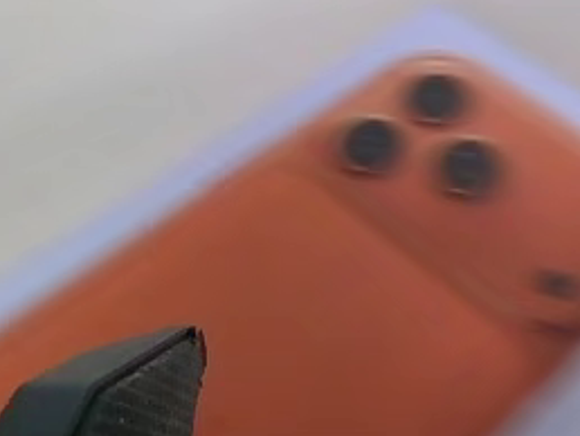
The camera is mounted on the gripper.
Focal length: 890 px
**Question:** What distance separates the surface at (529, 340) from the surface at (477, 201) (cm)?
**Answer:** approximately 3.6 cm

**Question:** Checking: how far is the surface at (524, 291) from the surface at (55, 380) (cm)?
**Answer:** approximately 10.8 cm

**Question:** How much deeper does the surface at (477, 201) sit in the image than the surface at (529, 340) (cm)?
**Answer:** approximately 2.5 cm

**Question:** Give me the depth of the surface at (250, 185). In cm, please.
**Answer:** approximately 19.4 cm

**Question:** Straight-line distance, the surface at (367, 75) to the surface at (142, 421) (cm)?
**Answer:** approximately 15.9 cm

**Question:** Between the surface at (524, 291) and the surface at (55, 380), which is nearer the lens?
**Answer:** the surface at (55, 380)

